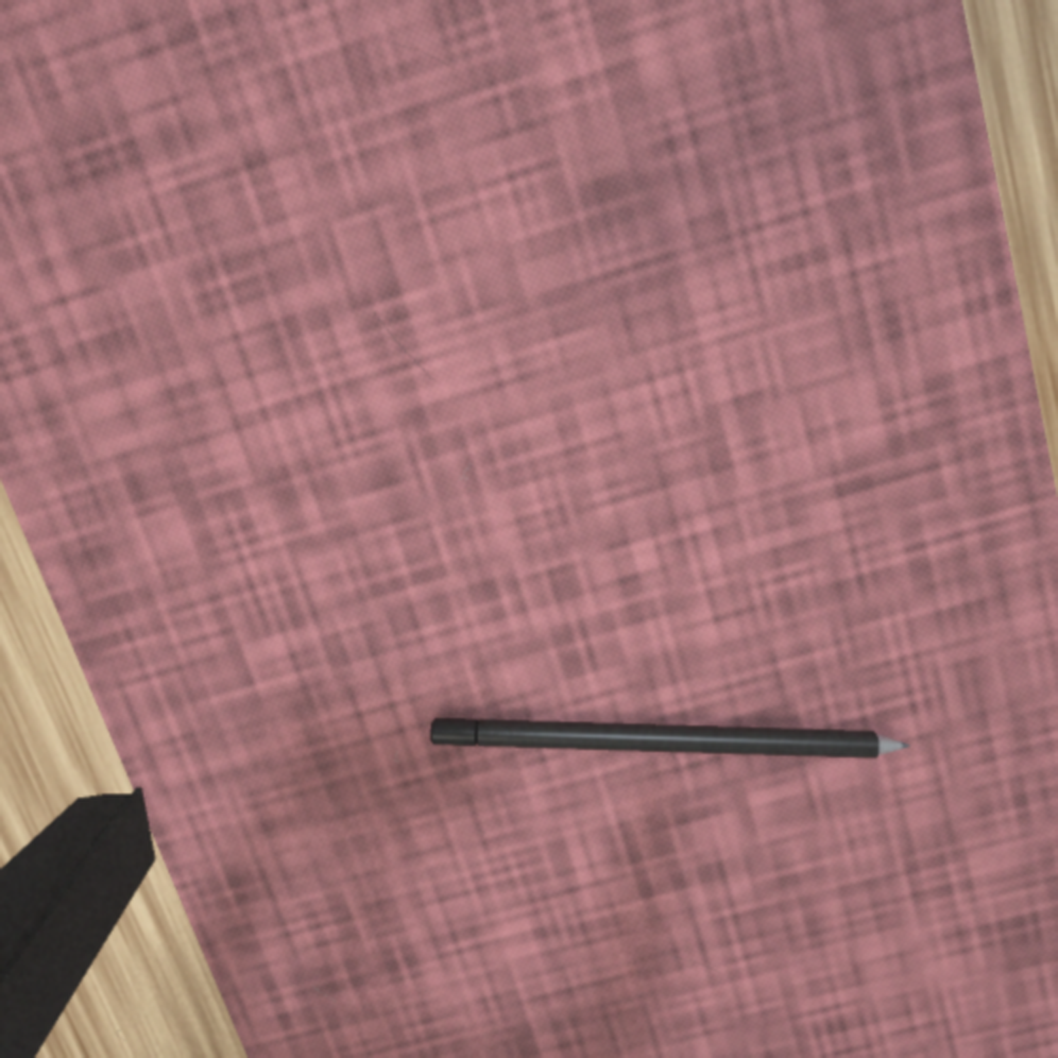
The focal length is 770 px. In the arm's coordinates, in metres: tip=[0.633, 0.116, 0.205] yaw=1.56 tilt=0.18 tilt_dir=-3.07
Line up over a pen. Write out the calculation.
Pen: pixel (662, 737)
Spot straight below the gripper: (569, 545)
Gap right in the picture ≈ 0.029 m
Gap up in the picture ≈ -0.057 m
Picture right, in the arm's axes = (cos(yaw), sin(yaw)) = (cos(1.56), sin(1.56)) = (0.011, 1.000)
Picture up, in the arm's axes = (-sin(yaw), cos(yaw)) = (-1.000, 0.011)
Move = gap right × picture right + gap up × picture up = 0.029 × (0.011, 1.000) + (-0.057) × (-1.000, 0.011) = (0.057, 0.028) m
New position = tip + move = (0.633, 0.116) + (0.057, 0.028) = (0.690, 0.144) m
Distance to move = √(0.057² + 0.028²) = 0.064 m
Already lined up (within 0.02 m)? 0.064 ≥ 0.02, so no
